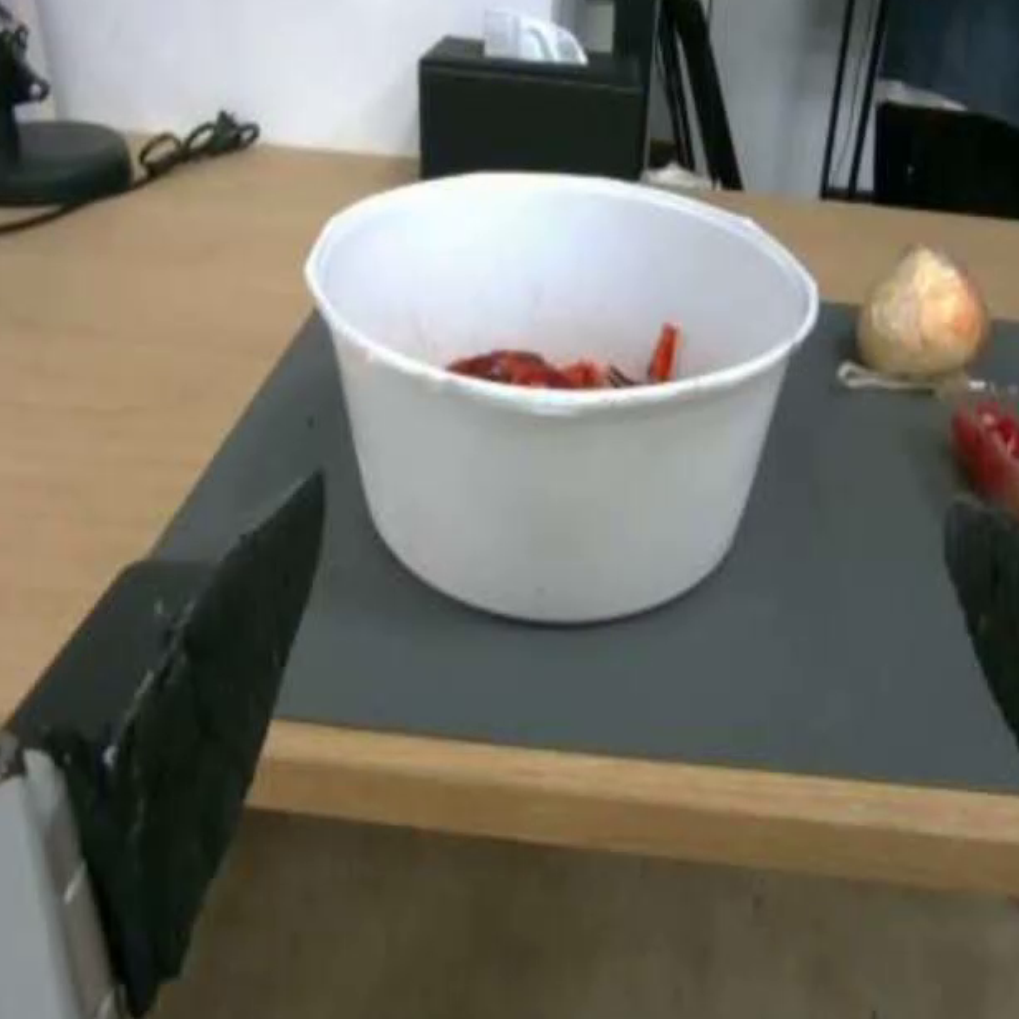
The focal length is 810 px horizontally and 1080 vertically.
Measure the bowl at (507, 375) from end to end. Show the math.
Real size ≈ 19.0 cm
Opposite edges: (314, 303), (759, 469)
Size in pixels = √((759 − 314)² + (469 − 303)²) = 475 px
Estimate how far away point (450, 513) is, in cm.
31.8
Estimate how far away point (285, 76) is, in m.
0.832
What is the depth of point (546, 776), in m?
0.293
